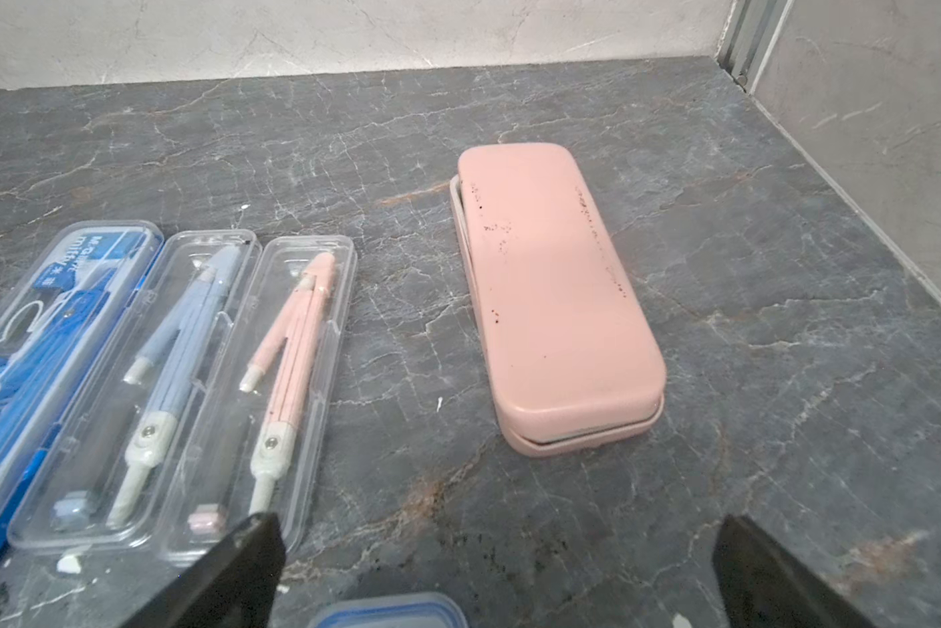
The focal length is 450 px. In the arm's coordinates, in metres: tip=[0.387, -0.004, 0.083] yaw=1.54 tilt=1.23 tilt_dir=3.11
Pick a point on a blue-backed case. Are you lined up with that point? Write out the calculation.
Blue-backed case: pixel (12, 399)
Going straight down, the gripper lands at: (509, 608)
Gap right in the picture: about -0.202 m
Gap up in the picture: about 0.061 m
Picture right, in the arm's axes = (cos(yaw), sin(yaw)) = (cos(1.54), sin(1.54)) = (0.031, 1.000)
Picture up, in the arm's axes = (-sin(yaw), cos(yaw)) = (-1.000, 0.031)
Move = gap right * picture right + gap up * picture up = -0.202 * (0.031, 1.000) + 0.061 * (-1.000, 0.031) = (-0.067, -0.200) m
New position = tip + move = (0.387, -0.004) + (-0.067, -0.200) = (0.320, -0.204) m
Length of the move = sqrt((-0.067)^2 + (-0.200)^2) = 0.211 m
Lined up (within 0.02 m)? 0.211 >= 0.02, so no
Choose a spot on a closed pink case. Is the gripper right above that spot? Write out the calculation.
Closed pink case: pixel (555, 295)
Going straight down, the gripper lands at: (509, 608)
Gap right in the picture: about 0.018 m
Gap up in the picture: about 0.104 m
Picture right, in the arm's axes = (cos(yaw), sin(yaw)) = (cos(1.54), sin(1.54)) = (0.031, 1.000)
Picture up, in the arm's axes = (-sin(yaw), cos(yaw)) = (-1.000, 0.031)
Move = gap right * picture right + gap up * picture up = 0.018 * (0.031, 1.000) + 0.104 * (-1.000, 0.031) = (-0.103, 0.021) m
New position = tip + move = (0.387, -0.004) + (-0.103, 0.021) = (0.284, 0.017) m
Length of the move = sqrt((-0.103)^2 + 0.021^2) = 0.105 m
Lined up (within 0.02 m)? 0.105 >= 0.02, so no
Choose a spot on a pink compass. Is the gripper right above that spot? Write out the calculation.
Pink compass: pixel (284, 378)
Going straight down, the gripper lands at: (509, 608)
Gap right in the picture: about -0.098 m
Gap up in the picture: about 0.074 m
Picture right, in the arm's axes = (cos(yaw), sin(yaw)) = (cos(1.54), sin(1.54)) = (0.031, 1.000)
Picture up, in the arm's axes = (-sin(yaw), cos(yaw)) = (-1.000, 0.031)
Move = gap right * picture right + gap up * picture up = -0.098 * (0.031, 1.000) + 0.074 * (-1.000, 0.031) = (-0.077, -0.096) m
New position = tip + move = (0.387, -0.004) + (-0.077, -0.096) = (0.310, -0.100) m
Length of the move = sqrt((-0.077)^2 + (-0.096)^2) = 0.123 m
Lined up (within 0.02 m)? 0.123 >= 0.02, so no
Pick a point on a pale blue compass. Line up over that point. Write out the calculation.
Pale blue compass: pixel (166, 378)
Going straight down, the gripper lands at: (509, 608)
Gap right in the picture: about -0.148 m
Gap up in the picture: about 0.072 m
Picture right, in the arm's axes = (cos(yaw), sin(yaw)) = (cos(1.54), sin(1.54)) = (0.031, 1.000)
Picture up, in the arm's axes = (-sin(yaw), cos(yaw)) = (-1.000, 0.031)
Move = gap right * picture right + gap up * picture up = -0.148 * (0.031, 1.000) + 0.072 * (-1.000, 0.031) = (-0.077, -0.146) m
New position = tip + move = (0.387, -0.004) + (-0.077, -0.146) = (0.310, -0.150) m
Length of the move = sqrt((-0.077)^2 + (-0.146)^2) = 0.165 m
Lined up to begin with (within 0.02 m)? 0.165 >= 0.02, so no
